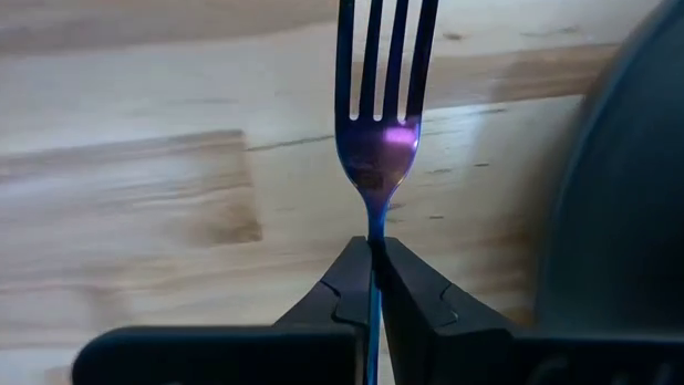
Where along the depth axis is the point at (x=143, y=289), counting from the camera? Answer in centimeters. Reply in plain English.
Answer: Looking through the camera, the point at (x=143, y=289) is about 14.9 cm away.
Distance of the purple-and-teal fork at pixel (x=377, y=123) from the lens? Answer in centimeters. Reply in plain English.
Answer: The estimated depth of the purple-and-teal fork at pixel (x=377, y=123) from the camera is 10.2 cm.
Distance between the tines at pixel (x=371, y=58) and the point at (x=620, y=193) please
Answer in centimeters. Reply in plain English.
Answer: The straight-line distance between the tines at pixel (x=371, y=58) and the point at (x=620, y=193) is 12.3 cm.
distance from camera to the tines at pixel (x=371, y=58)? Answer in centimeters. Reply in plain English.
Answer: The tines at pixel (x=371, y=58) lies at roughly 9.8 cm from the camera.
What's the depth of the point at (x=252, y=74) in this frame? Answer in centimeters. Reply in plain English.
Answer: Relative to the camera, the point at (x=252, y=74) sits at a depth of 13.4 cm.
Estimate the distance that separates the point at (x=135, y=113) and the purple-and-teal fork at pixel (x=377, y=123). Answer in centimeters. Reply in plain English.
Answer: The purple-and-teal fork at pixel (x=377, y=123) lies at a distance from the point at (x=135, y=113) of about 9.3 cm.
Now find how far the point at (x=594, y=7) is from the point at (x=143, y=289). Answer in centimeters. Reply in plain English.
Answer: The estimated distance from the point at (x=594, y=7) to the point at (x=143, y=289) is 21.1 cm.
